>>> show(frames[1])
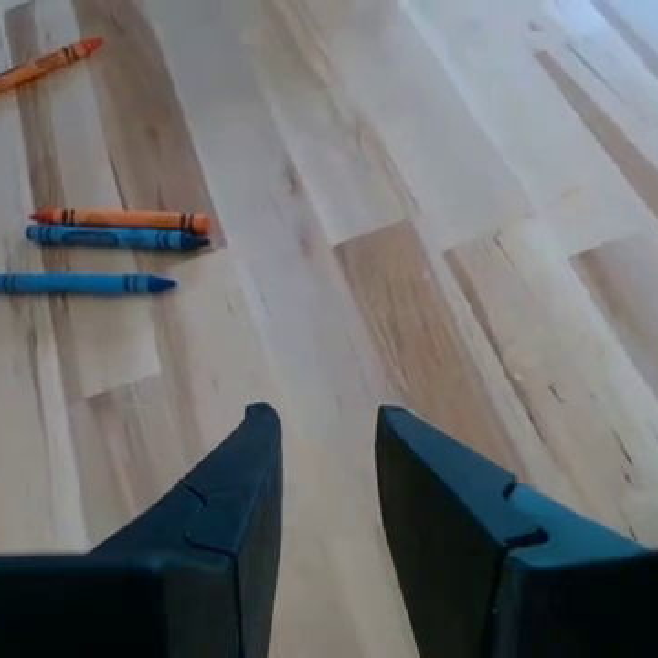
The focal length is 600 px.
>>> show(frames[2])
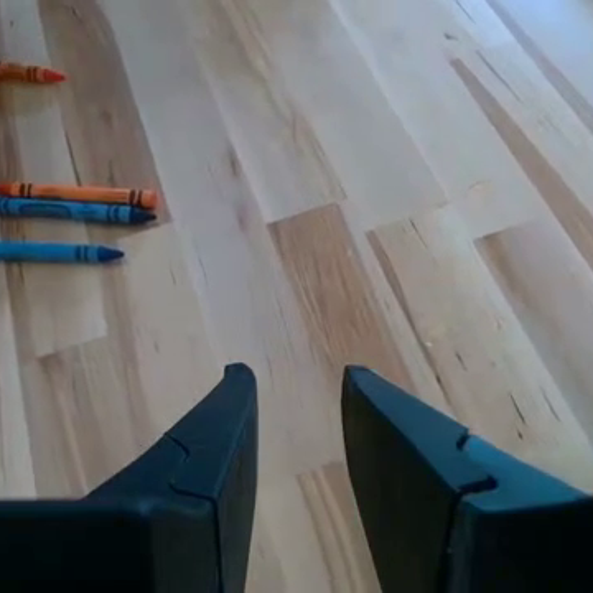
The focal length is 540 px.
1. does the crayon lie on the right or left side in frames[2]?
left
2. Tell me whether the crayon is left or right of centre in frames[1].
left
